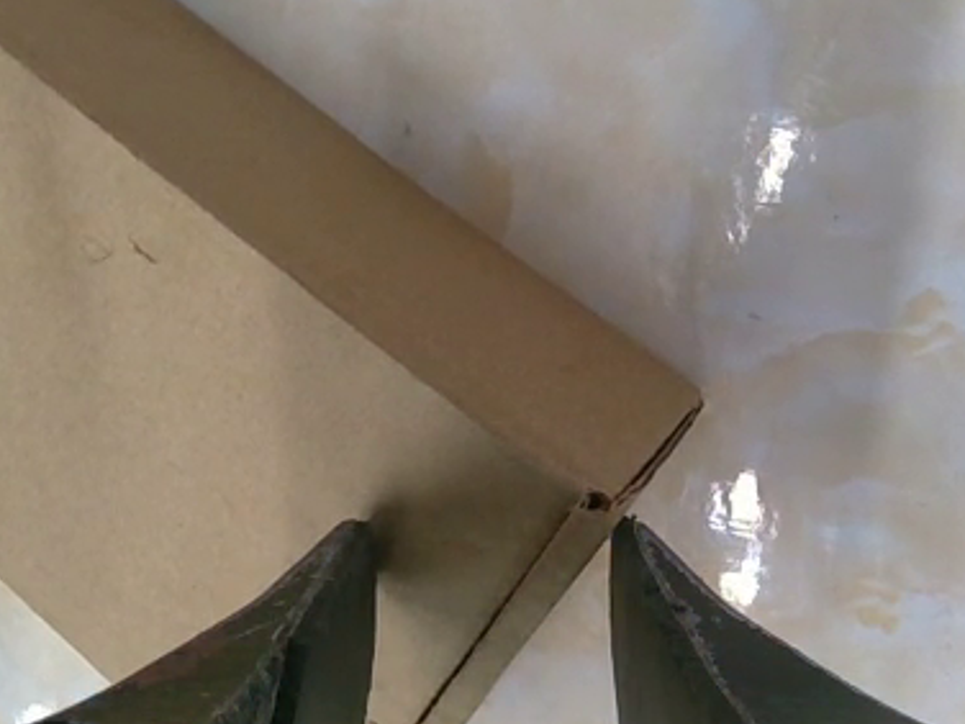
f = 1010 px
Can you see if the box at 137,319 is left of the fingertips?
yes
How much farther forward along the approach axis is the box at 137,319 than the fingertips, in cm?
About 2.9 cm along the axis.
